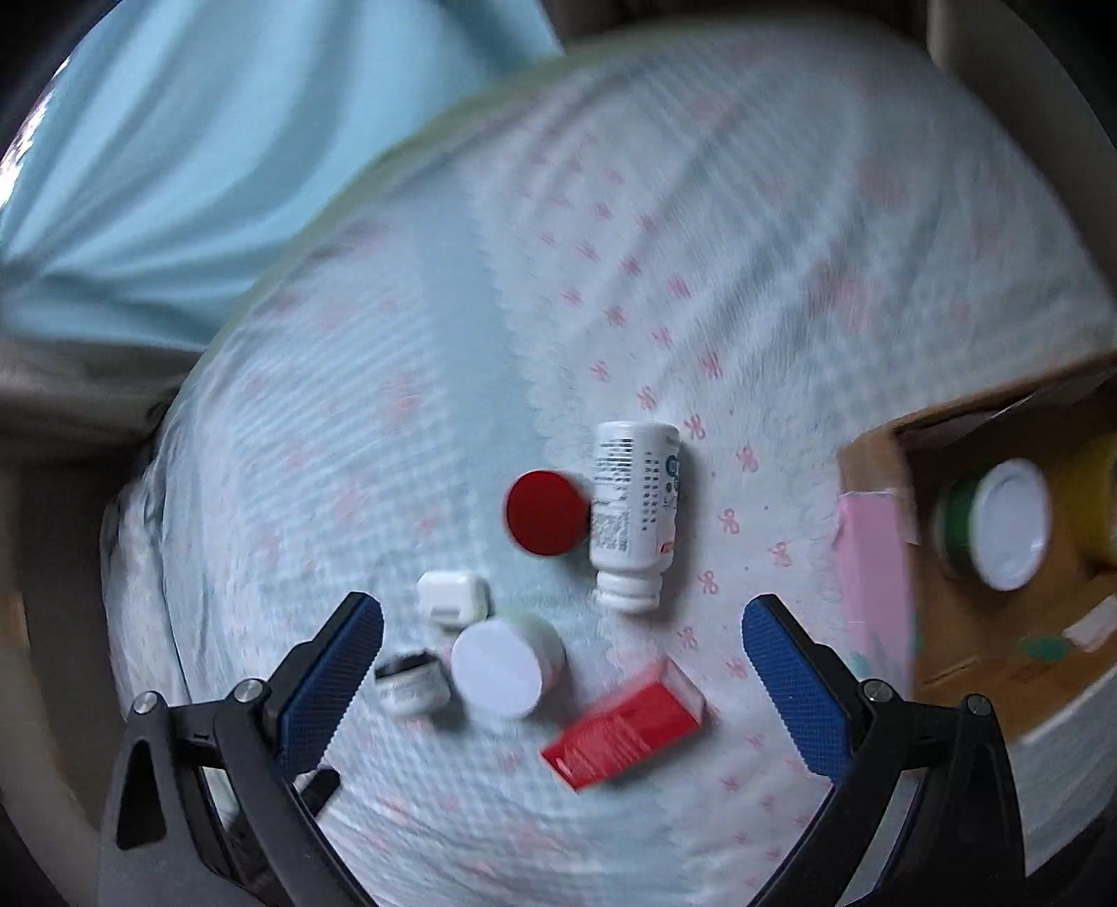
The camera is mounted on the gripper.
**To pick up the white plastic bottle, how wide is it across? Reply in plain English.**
Looks like 4.9 centimetres.

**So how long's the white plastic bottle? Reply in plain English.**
10.9 centimetres end to end.

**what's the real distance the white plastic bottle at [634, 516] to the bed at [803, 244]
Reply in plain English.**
It's about 22.0 centimetres.

